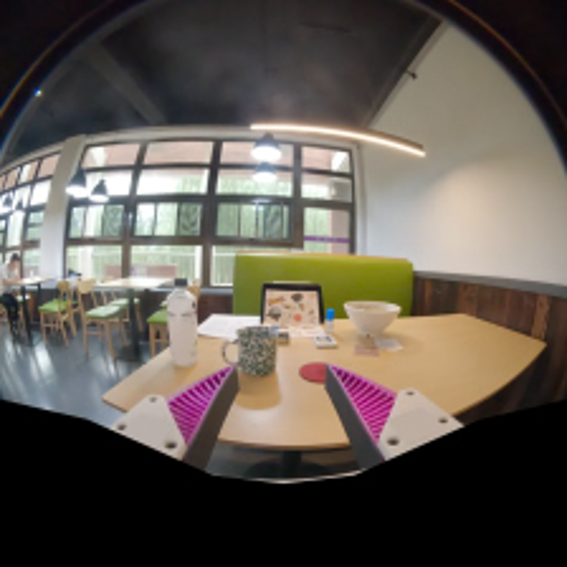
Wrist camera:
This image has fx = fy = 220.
| table pixel | column 444, row 355 |
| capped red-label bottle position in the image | not visible |
